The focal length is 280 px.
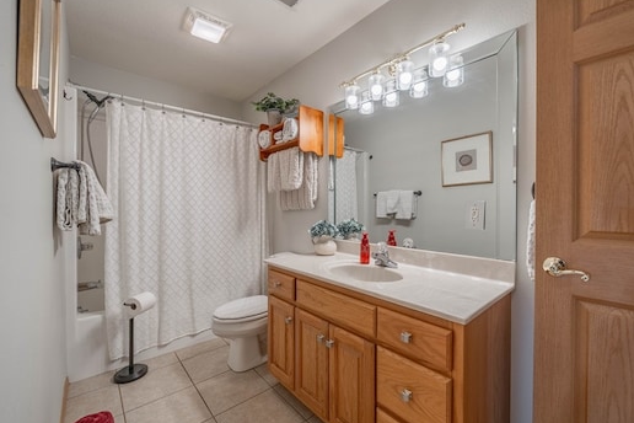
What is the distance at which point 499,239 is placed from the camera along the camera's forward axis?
1.24 metres

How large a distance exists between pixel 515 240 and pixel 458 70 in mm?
873

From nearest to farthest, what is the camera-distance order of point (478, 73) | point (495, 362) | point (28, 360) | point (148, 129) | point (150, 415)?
1. point (28, 360)
2. point (495, 362)
3. point (478, 73)
4. point (150, 415)
5. point (148, 129)

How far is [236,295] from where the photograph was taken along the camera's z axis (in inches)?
104

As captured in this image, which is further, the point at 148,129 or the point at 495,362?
the point at 148,129

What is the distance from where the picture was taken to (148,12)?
6.02ft

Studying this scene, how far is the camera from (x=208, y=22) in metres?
1.89

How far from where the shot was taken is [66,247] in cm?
188

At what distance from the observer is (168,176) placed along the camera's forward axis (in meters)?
2.30

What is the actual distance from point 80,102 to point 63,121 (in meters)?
0.61

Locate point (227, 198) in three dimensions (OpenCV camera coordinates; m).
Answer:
(-0.80, -0.12, 2.59)

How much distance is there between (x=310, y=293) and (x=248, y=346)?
910 mm

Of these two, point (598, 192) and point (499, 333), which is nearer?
point (598, 192)

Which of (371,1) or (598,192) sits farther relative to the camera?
(371,1)

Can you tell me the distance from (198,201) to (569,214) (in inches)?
95.6

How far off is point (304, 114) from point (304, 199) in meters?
0.65

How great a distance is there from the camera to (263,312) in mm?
2014

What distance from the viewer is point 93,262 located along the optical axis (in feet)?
8.18

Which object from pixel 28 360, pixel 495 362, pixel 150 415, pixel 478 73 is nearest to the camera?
pixel 28 360

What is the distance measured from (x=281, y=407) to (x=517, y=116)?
197 cm

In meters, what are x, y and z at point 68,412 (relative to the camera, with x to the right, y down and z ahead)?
(-1.41, 1.15, 1.69)

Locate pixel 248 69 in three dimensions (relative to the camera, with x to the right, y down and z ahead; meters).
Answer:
(-0.61, -1.31, 2.55)

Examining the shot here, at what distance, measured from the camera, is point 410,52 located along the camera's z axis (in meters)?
1.50
